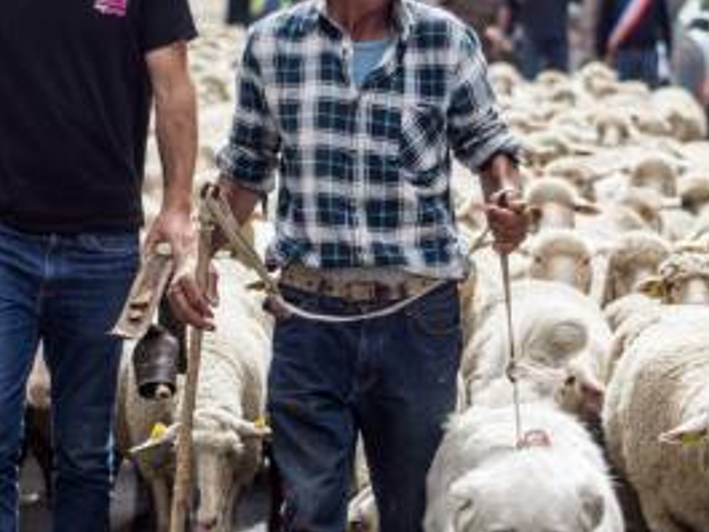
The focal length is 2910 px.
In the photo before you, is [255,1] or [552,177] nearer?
[552,177]

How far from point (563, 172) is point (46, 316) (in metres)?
7.22

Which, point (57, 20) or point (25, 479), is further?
point (25, 479)

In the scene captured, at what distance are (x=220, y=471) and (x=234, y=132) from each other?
6.49ft

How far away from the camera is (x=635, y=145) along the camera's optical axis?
54.1 feet

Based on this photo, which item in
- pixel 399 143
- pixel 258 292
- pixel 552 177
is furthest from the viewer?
pixel 552 177

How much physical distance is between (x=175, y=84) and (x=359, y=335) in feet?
3.45

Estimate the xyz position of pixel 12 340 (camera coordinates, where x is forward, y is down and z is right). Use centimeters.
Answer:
(686, 18, -81)

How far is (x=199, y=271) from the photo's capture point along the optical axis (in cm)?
626

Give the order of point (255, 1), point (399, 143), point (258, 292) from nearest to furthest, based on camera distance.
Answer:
point (399, 143), point (258, 292), point (255, 1)

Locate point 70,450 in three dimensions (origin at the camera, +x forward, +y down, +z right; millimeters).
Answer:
(7069, 448, -689)

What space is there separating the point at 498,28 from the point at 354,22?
70.9ft

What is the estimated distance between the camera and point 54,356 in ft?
23.2

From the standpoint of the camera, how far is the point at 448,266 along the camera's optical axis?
20.3 ft

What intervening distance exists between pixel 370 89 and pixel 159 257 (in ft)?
2.67

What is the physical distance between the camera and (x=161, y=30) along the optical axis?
6.90m

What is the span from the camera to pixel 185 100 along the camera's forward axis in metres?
6.88

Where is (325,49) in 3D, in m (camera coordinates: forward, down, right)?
(6.09, -0.45, -0.06)

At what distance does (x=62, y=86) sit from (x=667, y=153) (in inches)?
346

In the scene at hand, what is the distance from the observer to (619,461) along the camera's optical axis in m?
8.18

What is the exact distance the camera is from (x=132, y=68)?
6943mm

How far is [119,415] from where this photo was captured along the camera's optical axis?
8.70 meters
